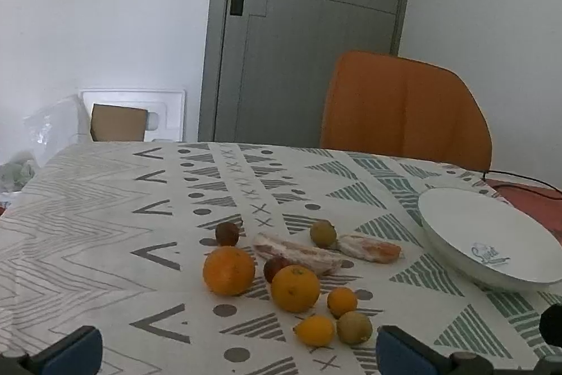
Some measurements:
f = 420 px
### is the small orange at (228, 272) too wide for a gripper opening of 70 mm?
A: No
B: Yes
A: No

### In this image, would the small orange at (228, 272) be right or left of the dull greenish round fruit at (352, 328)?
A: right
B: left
B: left

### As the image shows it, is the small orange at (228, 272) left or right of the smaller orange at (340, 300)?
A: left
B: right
A: left

